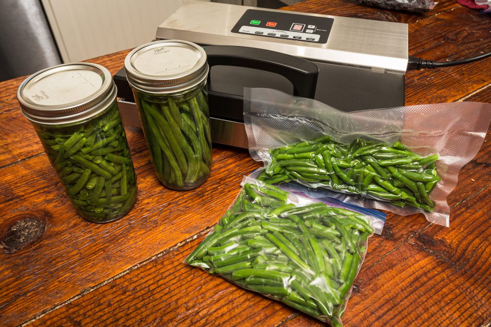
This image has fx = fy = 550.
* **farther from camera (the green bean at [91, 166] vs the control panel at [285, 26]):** control panel
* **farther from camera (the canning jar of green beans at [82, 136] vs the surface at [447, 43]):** surface at [447, 43]
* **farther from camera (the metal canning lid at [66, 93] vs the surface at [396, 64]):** surface at [396, 64]
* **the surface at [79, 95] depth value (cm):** 50.4
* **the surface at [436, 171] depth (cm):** 58.5
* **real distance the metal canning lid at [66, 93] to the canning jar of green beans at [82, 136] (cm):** 4.2
